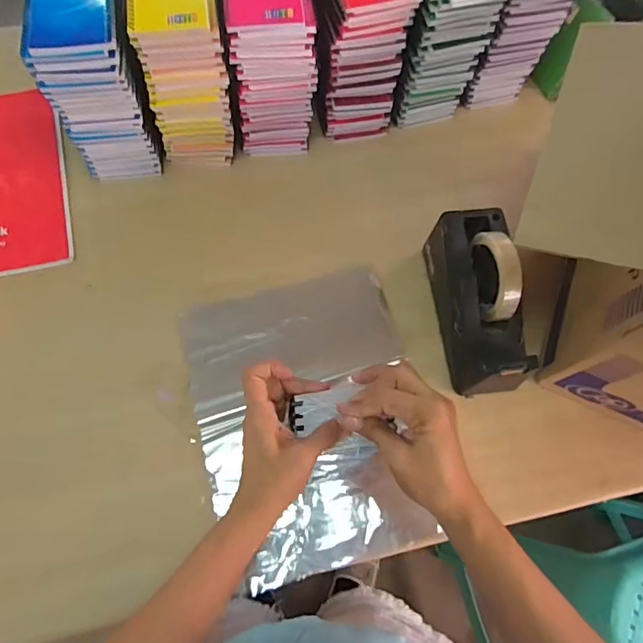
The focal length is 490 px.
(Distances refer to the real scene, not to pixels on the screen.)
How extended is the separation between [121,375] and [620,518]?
138.3 centimetres

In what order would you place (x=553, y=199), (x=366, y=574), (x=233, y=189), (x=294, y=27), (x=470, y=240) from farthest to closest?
(x=366, y=574) > (x=233, y=189) > (x=470, y=240) > (x=294, y=27) > (x=553, y=199)

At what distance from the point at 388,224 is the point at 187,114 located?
322 mm

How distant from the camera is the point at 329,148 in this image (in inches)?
28.78

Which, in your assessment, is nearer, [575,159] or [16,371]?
[575,159]

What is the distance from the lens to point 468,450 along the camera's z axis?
2.015 ft

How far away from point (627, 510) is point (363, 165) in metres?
1.248

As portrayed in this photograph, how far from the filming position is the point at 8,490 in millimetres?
604

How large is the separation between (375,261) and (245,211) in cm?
21.1

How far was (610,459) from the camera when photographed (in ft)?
2.086

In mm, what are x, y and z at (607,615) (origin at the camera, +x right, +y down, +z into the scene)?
(465, 476, 844)

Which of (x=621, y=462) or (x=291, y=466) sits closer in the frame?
(x=291, y=466)

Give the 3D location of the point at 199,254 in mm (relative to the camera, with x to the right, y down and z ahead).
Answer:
(-183, -102, 730)

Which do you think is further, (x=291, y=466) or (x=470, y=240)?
(x=470, y=240)

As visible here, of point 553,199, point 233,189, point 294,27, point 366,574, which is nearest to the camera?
point 553,199

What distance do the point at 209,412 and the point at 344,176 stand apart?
15.47 inches

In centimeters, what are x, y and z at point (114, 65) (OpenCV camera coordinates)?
(-22.7, -28.1, 51.6)

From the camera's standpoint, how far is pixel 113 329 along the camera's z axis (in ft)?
2.245

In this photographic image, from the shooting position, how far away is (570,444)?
2.137ft

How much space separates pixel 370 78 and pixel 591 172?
0.350m

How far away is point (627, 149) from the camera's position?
410mm

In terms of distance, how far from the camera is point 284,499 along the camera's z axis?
420 millimetres

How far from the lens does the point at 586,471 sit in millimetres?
625
